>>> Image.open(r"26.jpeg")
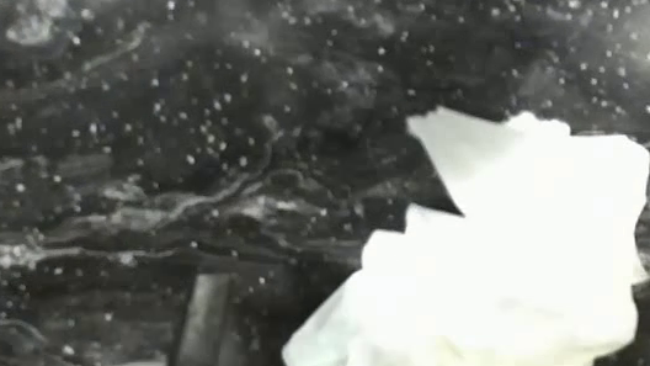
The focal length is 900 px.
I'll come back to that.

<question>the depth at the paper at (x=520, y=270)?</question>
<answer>17.6 cm</answer>
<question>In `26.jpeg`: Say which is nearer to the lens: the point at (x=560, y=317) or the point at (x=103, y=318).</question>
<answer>the point at (x=560, y=317)</answer>
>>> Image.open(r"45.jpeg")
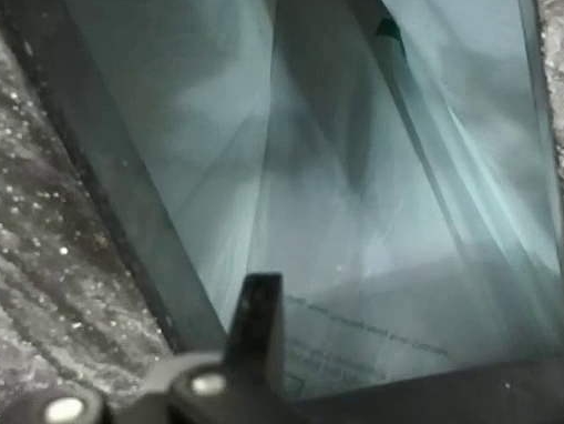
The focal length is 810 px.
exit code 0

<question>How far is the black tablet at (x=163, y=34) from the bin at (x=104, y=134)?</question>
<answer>3.9 cm</answer>
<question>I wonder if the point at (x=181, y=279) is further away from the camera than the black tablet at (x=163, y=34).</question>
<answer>yes</answer>
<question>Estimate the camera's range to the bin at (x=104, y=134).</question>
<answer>25.1 cm</answer>
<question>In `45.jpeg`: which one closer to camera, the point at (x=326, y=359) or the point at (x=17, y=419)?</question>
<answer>the point at (x=17, y=419)</answer>
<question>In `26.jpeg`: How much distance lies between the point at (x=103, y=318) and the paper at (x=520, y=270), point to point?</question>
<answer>9.9 cm</answer>
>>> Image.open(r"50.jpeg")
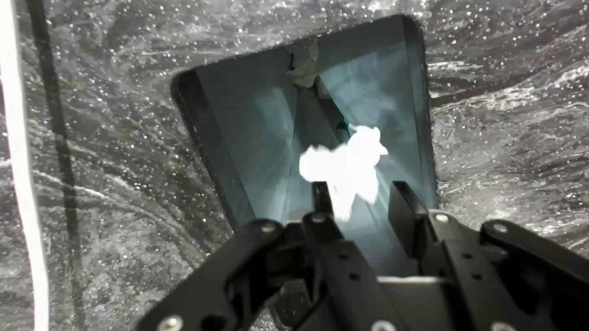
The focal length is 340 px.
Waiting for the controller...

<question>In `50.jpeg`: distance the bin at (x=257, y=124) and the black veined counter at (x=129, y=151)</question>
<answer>8.9 cm</answer>
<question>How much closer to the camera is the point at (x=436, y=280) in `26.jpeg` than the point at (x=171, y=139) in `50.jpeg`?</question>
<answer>3.9 cm</answer>
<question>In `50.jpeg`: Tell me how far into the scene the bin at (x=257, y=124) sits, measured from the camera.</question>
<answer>20.8 cm</answer>
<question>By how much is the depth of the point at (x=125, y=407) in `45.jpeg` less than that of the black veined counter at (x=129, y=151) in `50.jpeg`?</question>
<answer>10.4 cm</answer>
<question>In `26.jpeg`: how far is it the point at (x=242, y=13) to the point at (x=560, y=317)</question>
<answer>8.7 cm</answer>
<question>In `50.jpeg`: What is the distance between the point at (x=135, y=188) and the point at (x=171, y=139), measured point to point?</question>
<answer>5.1 cm</answer>
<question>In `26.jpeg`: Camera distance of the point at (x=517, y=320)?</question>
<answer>17.5 cm</answer>
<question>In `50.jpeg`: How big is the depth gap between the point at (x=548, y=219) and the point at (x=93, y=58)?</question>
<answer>3.4 cm</answer>
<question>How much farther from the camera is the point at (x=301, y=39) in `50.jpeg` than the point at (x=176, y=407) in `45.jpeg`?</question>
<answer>7.0 cm</answer>
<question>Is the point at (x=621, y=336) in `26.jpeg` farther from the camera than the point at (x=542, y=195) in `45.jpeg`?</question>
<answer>no</answer>
